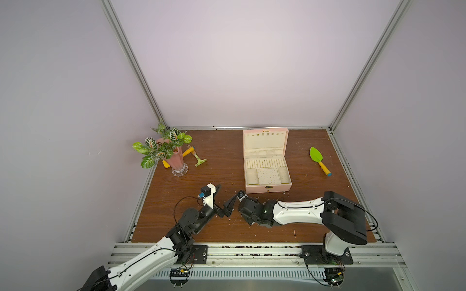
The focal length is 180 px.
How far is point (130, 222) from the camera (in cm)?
89.1
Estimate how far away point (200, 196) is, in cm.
63.7
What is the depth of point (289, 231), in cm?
81.0
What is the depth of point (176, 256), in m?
0.62
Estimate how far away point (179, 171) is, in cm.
99.2
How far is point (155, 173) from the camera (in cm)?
102.4
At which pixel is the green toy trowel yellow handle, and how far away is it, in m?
(315, 155), 1.091 m
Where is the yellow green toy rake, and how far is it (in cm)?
(200, 161), 105.3 cm
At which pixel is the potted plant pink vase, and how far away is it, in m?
(168, 147), 0.874 m
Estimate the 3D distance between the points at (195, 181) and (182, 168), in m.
0.11
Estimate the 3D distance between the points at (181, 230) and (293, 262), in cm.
48.3
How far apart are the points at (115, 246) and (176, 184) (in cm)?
36.8
